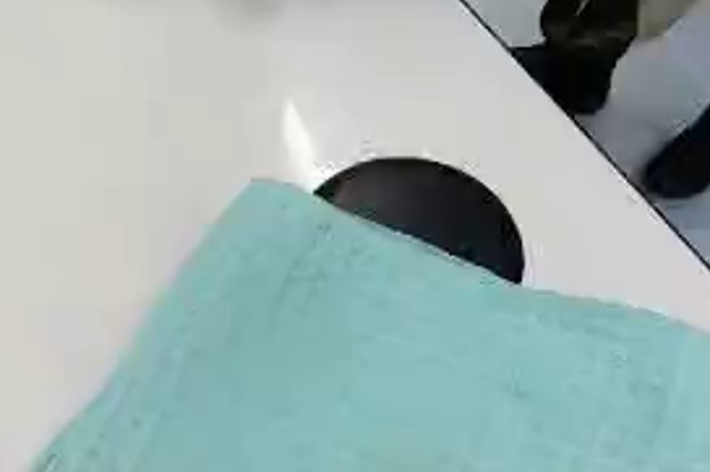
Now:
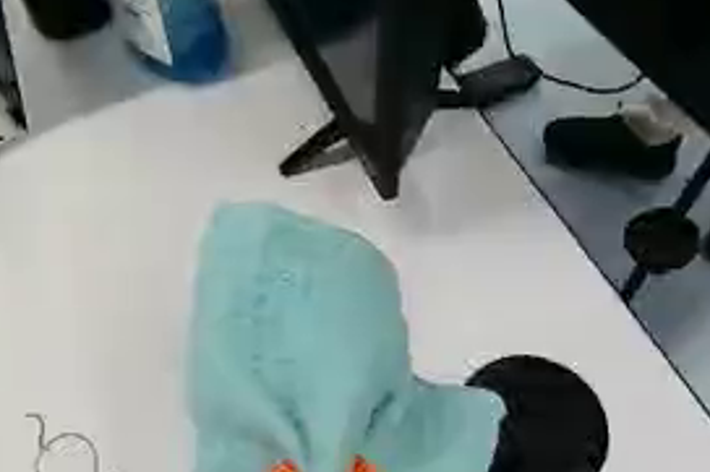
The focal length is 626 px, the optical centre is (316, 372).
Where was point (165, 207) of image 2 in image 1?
out of view
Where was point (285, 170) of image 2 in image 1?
out of view
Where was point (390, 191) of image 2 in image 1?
out of view
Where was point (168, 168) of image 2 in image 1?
out of view
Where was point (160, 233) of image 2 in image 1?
out of view
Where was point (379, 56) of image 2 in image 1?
out of view
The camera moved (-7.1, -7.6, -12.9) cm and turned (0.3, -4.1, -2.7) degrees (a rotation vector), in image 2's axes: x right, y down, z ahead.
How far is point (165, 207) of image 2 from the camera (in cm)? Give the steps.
Match in image 1: out of view, so can't triangulate
Depth by eye ≈ 44.8 cm
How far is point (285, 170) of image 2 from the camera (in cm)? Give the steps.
Match in image 1: out of view, so can't triangulate
Depth by eye ≈ 44.8 cm
